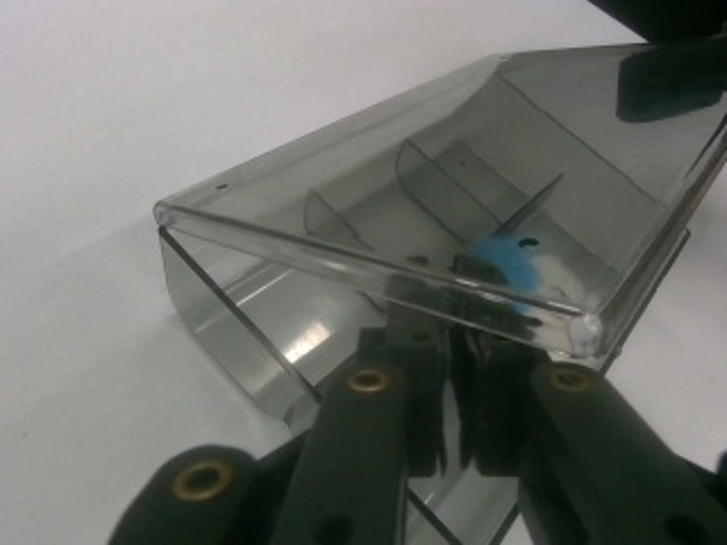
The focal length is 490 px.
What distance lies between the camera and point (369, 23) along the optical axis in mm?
324

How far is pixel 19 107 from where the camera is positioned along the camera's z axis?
211mm

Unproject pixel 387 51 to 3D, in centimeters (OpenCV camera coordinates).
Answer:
(1.6, -14.1, 31.2)

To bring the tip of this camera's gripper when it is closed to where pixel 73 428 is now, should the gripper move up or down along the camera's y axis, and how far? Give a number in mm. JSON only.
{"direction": "down", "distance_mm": 38}

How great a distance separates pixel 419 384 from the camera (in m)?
0.077

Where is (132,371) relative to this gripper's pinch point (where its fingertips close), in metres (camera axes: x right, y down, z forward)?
(-0.091, 0.024, 0.050)

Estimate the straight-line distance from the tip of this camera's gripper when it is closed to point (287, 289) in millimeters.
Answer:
94

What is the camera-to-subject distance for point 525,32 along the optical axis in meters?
0.383

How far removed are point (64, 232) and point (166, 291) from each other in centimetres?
4.3

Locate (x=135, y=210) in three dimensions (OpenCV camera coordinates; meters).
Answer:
(-0.089, -0.024, 0.197)

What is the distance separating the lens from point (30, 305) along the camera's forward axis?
167mm

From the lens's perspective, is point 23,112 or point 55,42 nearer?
point 23,112

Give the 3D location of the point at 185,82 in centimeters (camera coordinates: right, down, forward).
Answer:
(-8.7, -9.3, 24.6)

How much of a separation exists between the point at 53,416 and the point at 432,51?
0.967 feet

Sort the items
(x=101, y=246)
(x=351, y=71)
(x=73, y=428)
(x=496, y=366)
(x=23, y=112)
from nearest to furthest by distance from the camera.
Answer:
(x=496, y=366)
(x=73, y=428)
(x=101, y=246)
(x=23, y=112)
(x=351, y=71)

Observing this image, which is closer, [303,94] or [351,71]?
[303,94]

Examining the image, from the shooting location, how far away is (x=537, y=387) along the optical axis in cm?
6.8

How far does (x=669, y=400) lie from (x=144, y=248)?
23.1cm

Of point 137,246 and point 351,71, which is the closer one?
point 137,246

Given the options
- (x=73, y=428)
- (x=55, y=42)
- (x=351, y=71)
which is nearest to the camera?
(x=73, y=428)

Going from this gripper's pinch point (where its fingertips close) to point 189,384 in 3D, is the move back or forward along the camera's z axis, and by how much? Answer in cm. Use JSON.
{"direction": "forward", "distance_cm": 5.3}

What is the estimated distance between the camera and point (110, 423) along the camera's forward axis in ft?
0.502

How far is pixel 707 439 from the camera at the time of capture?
0.206 metres

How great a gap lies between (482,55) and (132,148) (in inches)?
9.68

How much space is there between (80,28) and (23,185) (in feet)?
0.338

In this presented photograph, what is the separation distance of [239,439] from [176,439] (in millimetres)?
19

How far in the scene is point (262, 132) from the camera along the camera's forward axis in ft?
0.791
